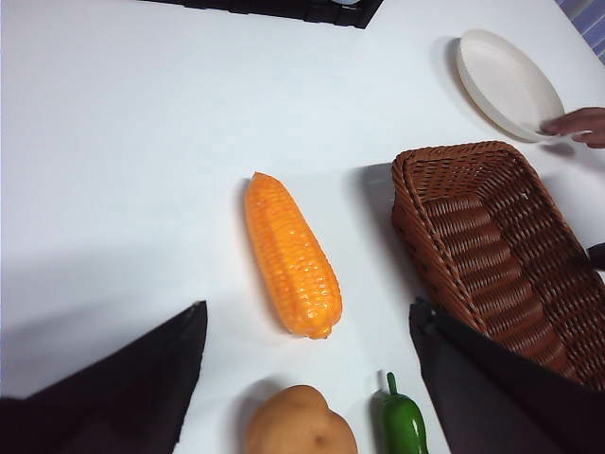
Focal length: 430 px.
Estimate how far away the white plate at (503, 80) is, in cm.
65.4
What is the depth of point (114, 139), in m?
0.340
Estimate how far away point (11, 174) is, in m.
0.295
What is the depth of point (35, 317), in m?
0.263
